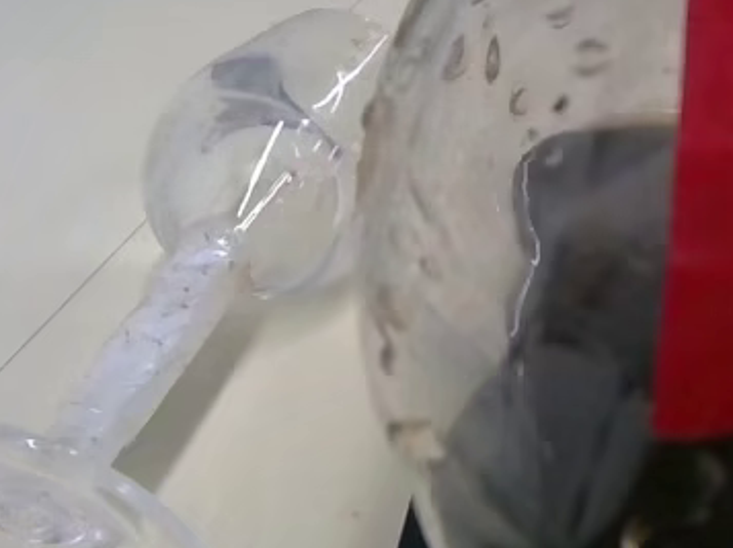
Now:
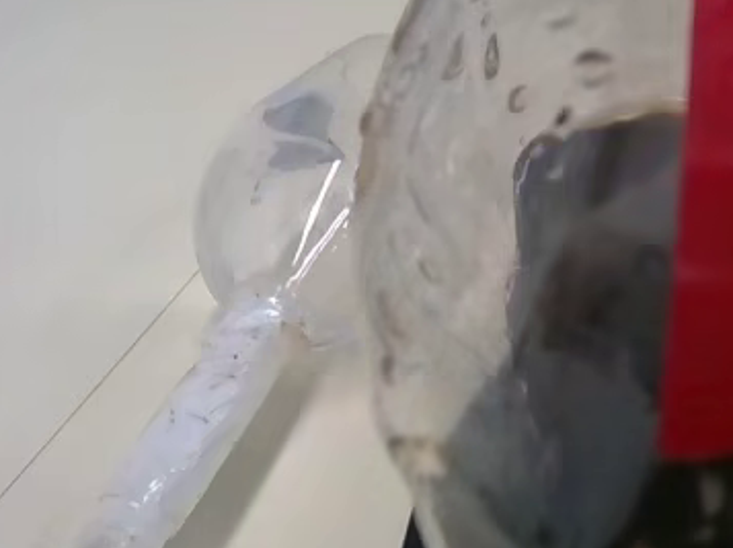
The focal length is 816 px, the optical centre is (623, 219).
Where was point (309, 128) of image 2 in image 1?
[256, 86]
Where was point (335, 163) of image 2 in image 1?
[281, 121]
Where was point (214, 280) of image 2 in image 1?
[161, 227]
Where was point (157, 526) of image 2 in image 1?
[115, 431]
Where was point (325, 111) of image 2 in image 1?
[273, 70]
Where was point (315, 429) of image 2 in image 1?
[257, 367]
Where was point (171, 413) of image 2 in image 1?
[127, 336]
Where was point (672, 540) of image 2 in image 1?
on the gripper
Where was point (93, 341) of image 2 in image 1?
[37, 292]
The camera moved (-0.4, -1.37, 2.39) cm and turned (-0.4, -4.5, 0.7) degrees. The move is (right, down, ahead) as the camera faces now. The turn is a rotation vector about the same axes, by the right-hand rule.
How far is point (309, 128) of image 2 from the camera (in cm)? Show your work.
Same point in image 1: (256, 86)
Lens distortion: small
Without the rotation = (256, 86) rotated by (0.4, 4.5, -0.7) degrees = (329, 88)
Disparity in y = 88 - 128 = -40 px
Pixels from centre = 88 - 219 = -131 px
Depth = (focal length * move down - pixels from centre * move ahead) / disparity = (816 * (-1.37) - (-131) * 2.39) / (-40) = (-1117.92 - (-313.09)) / (-40) = -804.83 / (-40) = 20.1 cm
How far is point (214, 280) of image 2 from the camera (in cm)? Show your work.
Same point in image 1: (161, 227)
Lens distortion: small
Without the rotation = (161, 227) rotated by (0.4, 4.5, -0.7) degrees = (242, 226)
Disparity in y = 226 - 280 = -54 px
Pixels from centre = 226 - 219 = 7 px
Depth = (focal length * move down - pixels from centre * move ahead) / disparity = (816 * (-1.37) - 7 * 2.39) / (-54) = (-1117.92 - 16.73) / (-54) = -1134.65 / (-54) = 21.0 cm
